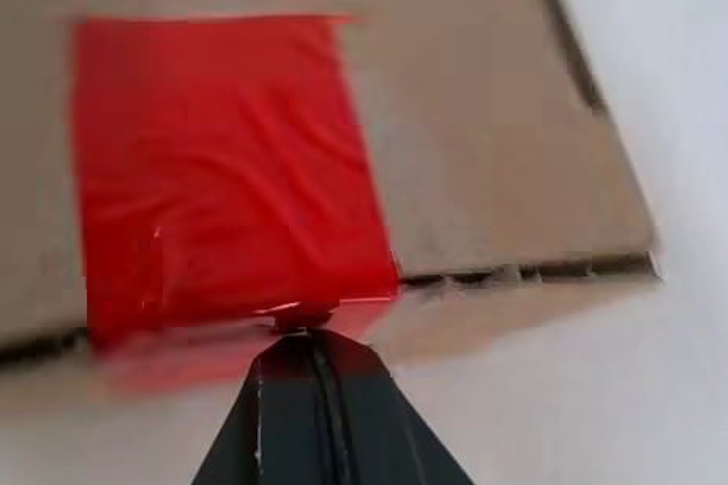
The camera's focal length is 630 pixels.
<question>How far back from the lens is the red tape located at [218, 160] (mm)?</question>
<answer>About 88 millimeters.</answer>
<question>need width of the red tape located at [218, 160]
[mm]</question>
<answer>About 42 millimeters.</answer>
